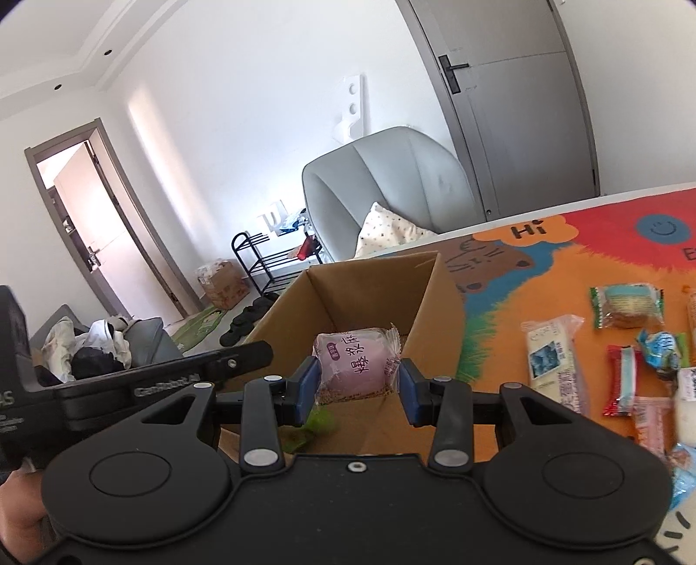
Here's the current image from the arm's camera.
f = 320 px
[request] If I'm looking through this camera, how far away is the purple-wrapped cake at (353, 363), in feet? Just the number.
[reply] 0.4
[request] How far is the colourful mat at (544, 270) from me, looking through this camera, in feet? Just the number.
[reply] 1.2
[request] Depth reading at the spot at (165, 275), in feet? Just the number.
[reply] 8.3
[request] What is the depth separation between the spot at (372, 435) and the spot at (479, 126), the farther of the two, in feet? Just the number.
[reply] 4.7
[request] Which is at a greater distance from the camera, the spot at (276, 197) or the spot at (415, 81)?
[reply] spot at (276, 197)
